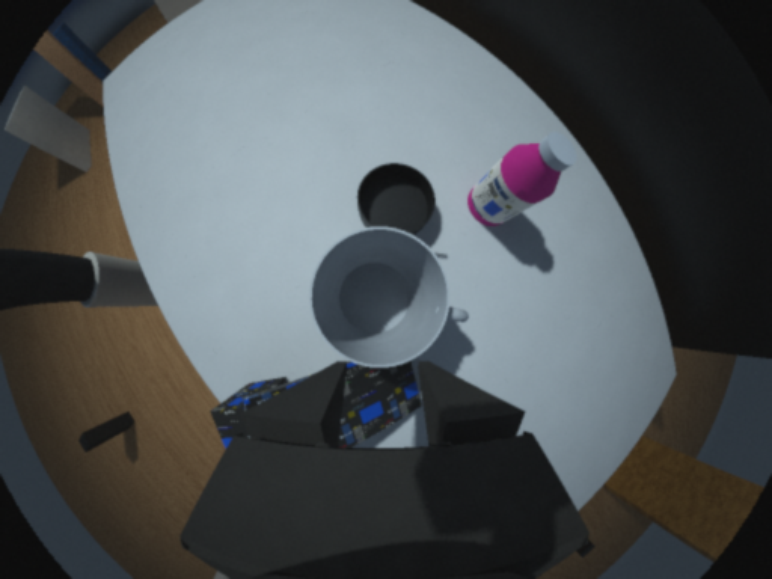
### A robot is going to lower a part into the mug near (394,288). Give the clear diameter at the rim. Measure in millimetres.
89

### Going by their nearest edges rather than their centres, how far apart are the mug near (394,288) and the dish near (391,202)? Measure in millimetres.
21

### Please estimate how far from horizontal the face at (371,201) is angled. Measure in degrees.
0

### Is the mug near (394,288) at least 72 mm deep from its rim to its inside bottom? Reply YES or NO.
YES

